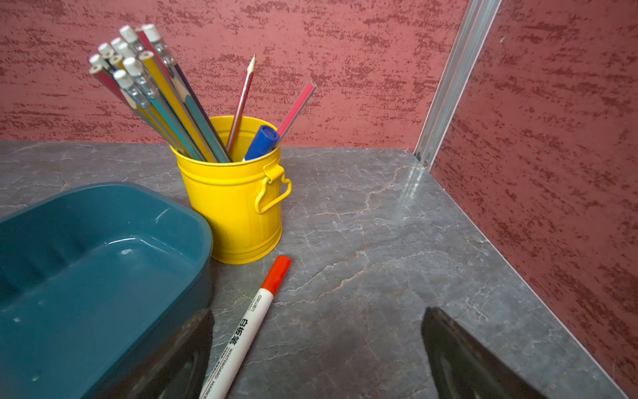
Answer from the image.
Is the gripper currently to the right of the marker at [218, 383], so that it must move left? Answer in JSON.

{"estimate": true}

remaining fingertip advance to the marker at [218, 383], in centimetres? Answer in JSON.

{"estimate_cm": 1.9}

